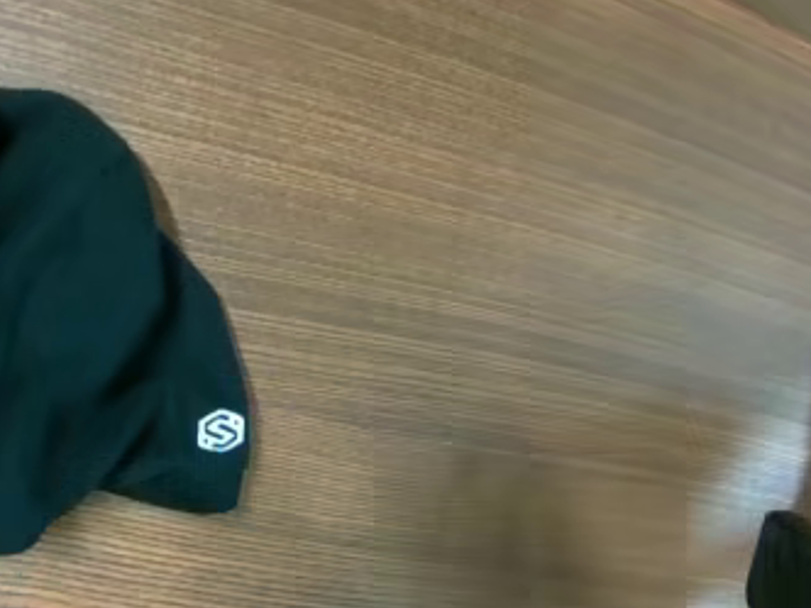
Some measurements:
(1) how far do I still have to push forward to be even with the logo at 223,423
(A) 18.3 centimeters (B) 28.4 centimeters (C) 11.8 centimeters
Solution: A
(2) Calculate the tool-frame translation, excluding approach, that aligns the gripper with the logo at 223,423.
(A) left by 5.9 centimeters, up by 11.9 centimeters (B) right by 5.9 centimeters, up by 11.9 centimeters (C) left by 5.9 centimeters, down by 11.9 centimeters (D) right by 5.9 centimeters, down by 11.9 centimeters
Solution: C
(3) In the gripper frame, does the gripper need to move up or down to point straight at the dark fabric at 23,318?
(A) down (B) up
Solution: A
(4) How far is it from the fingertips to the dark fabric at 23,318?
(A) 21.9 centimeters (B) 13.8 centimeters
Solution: A
